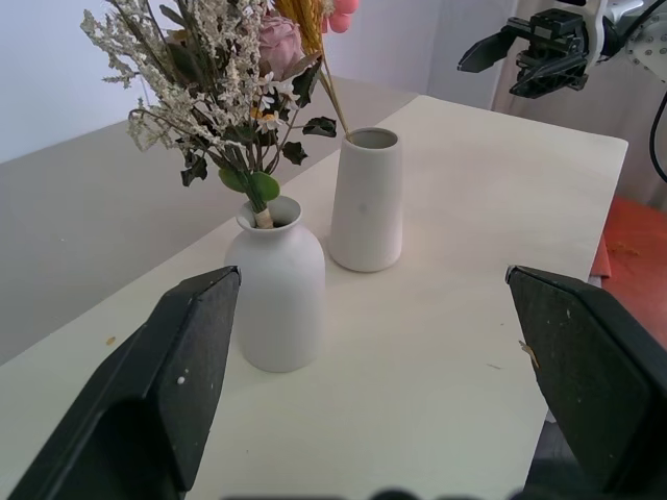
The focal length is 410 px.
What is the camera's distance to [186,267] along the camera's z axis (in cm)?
43.2

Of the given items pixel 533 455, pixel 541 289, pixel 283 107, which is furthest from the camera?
pixel 533 455

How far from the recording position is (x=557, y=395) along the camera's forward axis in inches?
3.24

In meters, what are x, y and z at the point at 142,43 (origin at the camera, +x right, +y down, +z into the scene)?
(-0.092, -0.101, 0.195)

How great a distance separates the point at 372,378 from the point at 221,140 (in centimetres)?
21.9

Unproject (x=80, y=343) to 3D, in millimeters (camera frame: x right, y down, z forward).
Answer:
(-219, 79, 352)

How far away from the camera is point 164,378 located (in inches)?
2.41

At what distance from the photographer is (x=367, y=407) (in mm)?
312

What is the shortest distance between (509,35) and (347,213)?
0.244 meters

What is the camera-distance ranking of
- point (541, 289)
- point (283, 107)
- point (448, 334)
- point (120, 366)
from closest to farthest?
point (120, 366) < point (541, 289) < point (283, 107) < point (448, 334)

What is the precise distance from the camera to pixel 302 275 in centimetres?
28.6

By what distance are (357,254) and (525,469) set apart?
8.88 inches

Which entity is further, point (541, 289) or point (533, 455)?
point (533, 455)

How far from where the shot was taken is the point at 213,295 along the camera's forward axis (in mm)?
82

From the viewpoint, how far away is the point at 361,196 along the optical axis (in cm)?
37.6

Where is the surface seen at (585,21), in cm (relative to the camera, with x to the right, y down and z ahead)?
(22.5, -20.7, 36.1)

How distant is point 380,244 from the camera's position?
40.8cm

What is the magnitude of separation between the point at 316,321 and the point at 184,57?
20.2cm

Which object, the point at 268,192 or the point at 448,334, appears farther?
the point at 448,334

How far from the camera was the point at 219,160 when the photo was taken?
22.9cm

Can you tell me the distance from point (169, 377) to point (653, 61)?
52.8cm

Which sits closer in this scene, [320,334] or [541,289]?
[541,289]
